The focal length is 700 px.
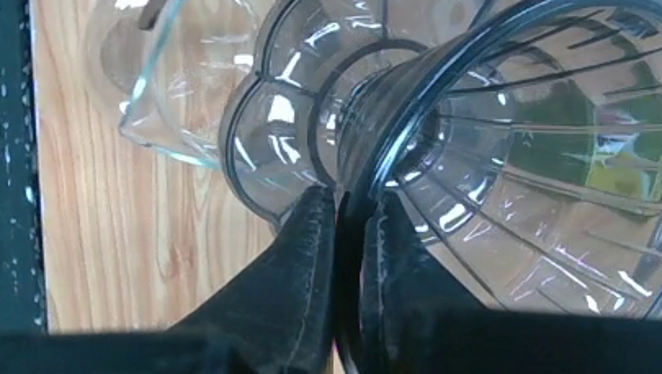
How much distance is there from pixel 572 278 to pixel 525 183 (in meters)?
0.027

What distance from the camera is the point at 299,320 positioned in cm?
8.2

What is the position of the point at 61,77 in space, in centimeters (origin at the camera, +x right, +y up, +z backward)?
(-12.0, 4.9, -31.1)

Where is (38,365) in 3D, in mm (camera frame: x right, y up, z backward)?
(-14, -8, -35)

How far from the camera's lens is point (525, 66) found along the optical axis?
17.3 centimetres

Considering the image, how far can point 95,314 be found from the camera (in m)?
0.340

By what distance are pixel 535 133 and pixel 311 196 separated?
0.073 m

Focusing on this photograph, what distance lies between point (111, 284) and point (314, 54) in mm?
190

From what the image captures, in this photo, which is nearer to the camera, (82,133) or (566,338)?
(566,338)

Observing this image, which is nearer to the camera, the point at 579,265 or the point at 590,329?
the point at 590,329

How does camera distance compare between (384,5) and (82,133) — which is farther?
(82,133)

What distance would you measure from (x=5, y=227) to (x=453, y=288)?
273 mm

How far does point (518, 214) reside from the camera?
185 mm

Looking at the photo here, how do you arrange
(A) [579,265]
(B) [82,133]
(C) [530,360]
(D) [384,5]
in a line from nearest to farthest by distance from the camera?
(C) [530,360], (A) [579,265], (D) [384,5], (B) [82,133]

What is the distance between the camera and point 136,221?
33.9 centimetres

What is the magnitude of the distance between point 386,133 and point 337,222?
1.8 centimetres

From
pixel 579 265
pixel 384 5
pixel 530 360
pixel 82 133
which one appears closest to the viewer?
pixel 530 360

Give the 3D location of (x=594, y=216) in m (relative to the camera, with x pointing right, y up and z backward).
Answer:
(0.067, -0.007, -0.179)

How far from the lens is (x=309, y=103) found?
0.664 ft

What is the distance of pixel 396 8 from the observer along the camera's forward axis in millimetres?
202

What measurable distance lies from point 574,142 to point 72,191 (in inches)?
9.15

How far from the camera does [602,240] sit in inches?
7.02

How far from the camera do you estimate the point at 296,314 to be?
3.32 inches
